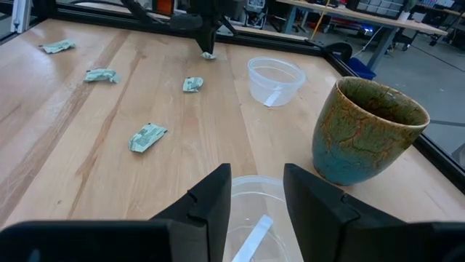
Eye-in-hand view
sideways offset the cup at <372, 122> vs gripper
[1] 4.8 in right [2] 4.8 in left
[1]

how far forward along the gripper's axis is the cup at <372, 122> relative to the finger tips
[1] 8.5 in [2] 4.6 in
[2]

